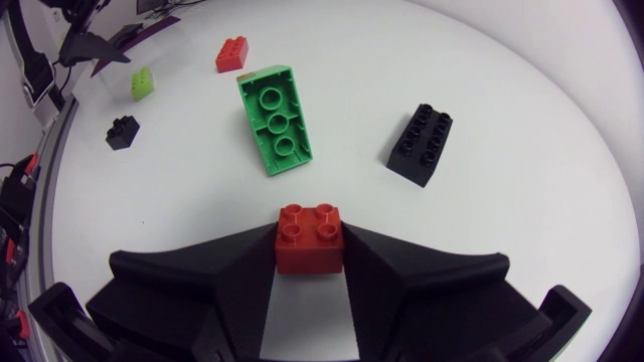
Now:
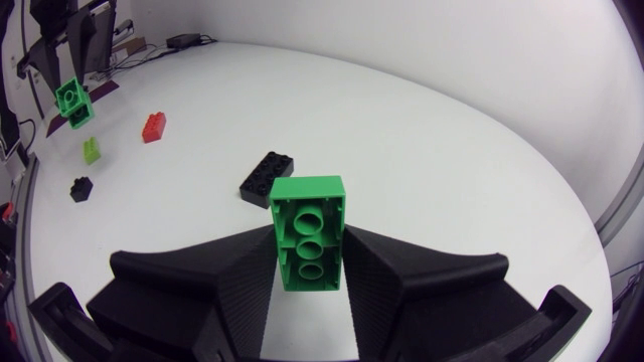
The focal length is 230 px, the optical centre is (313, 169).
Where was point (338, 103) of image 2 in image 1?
[465, 59]
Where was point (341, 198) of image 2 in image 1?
moved
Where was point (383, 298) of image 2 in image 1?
on the gripper
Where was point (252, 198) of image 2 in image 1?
[407, 167]
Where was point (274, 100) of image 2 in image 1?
[391, 39]
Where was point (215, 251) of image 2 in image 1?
on the gripper
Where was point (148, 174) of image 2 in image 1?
[225, 113]
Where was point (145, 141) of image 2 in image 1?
[219, 70]
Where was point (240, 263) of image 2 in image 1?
on the gripper
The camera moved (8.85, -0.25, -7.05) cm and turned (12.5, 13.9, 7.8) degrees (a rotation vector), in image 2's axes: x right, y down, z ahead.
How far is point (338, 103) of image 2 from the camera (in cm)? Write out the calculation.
In image 1: (465, 59)
Lens distortion: too large to triangulate
Depth ~ 40.4 cm
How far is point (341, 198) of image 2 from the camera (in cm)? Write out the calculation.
In image 1: it moved, so can't triangulate
Depth ~ 9.3 cm
